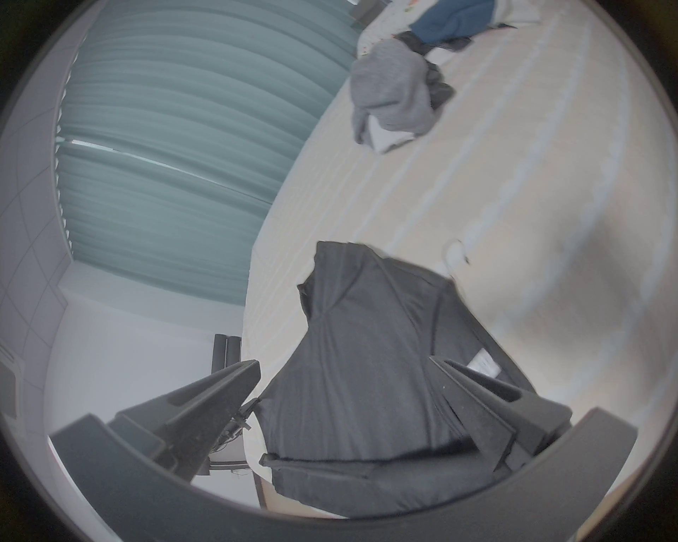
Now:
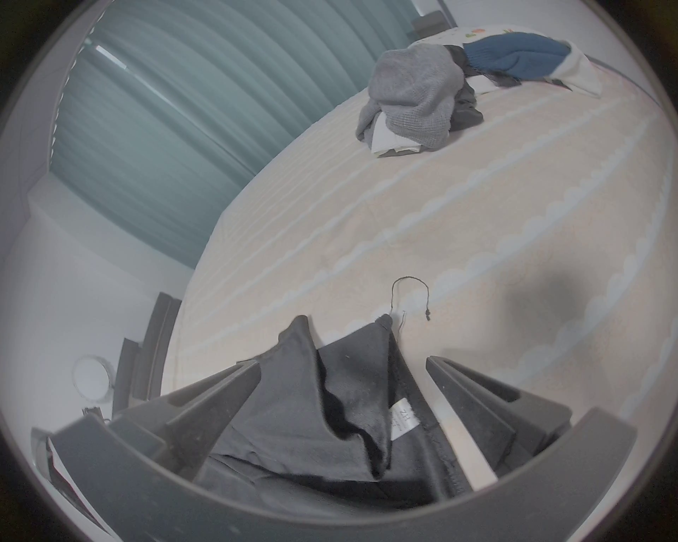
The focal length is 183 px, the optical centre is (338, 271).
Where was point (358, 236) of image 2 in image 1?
[393, 223]
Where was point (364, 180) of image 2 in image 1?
[380, 176]
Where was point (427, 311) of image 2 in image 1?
[465, 258]
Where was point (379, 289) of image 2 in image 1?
[424, 255]
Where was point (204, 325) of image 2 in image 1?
[276, 344]
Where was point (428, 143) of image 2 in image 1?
[419, 129]
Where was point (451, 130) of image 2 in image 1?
[433, 111]
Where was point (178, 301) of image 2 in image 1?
[235, 337]
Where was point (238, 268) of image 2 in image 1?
[293, 285]
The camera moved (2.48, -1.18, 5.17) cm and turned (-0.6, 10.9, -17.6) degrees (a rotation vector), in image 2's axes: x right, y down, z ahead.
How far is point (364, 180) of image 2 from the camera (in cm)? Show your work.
In image 1: (380, 176)
Lens distortion: too large to triangulate
Depth by eye ≈ 25.4 cm
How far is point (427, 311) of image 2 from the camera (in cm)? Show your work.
In image 1: (465, 258)
Lens distortion: too large to triangulate
Depth by eye ≈ 12.8 cm
